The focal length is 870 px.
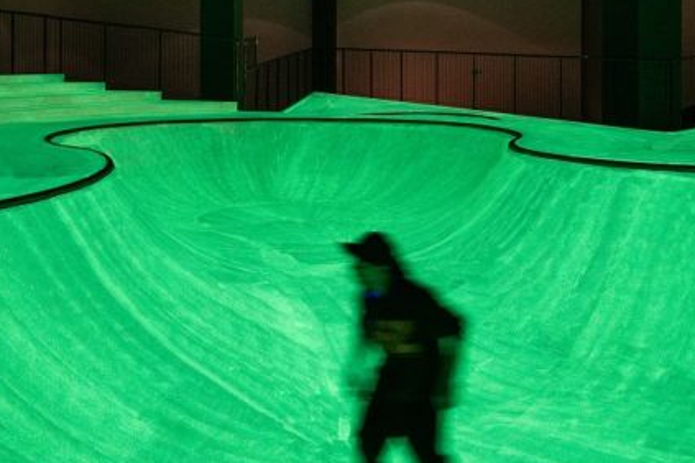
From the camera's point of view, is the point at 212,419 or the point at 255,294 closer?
the point at 212,419

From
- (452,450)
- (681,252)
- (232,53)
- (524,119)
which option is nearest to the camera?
(452,450)

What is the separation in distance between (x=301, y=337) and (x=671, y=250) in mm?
2268

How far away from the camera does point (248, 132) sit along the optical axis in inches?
434

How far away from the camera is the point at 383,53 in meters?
21.1

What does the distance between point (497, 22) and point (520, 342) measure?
1685 cm

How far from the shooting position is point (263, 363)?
4800mm

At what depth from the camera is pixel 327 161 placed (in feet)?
34.7

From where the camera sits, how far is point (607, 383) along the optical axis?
447cm

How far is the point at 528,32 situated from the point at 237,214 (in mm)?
13810

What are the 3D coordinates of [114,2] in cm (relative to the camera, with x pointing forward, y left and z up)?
(2281, 619, 608)

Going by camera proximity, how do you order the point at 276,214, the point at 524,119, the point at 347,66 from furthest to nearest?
1. the point at 347,66
2. the point at 524,119
3. the point at 276,214

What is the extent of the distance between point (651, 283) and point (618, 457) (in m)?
1.67

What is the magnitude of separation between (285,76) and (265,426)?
18.1 m

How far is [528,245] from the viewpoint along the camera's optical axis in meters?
6.27

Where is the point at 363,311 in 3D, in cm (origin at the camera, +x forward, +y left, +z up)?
(308, -6, -28)

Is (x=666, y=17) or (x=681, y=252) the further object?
(x=666, y=17)

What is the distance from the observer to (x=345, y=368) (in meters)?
4.76

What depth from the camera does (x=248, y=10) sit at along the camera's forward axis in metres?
21.9

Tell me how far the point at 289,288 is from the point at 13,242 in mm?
2017

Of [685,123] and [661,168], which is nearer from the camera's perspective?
[661,168]

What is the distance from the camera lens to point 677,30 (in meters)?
13.7

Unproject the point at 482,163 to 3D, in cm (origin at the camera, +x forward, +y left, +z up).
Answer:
(943, -146, 74)
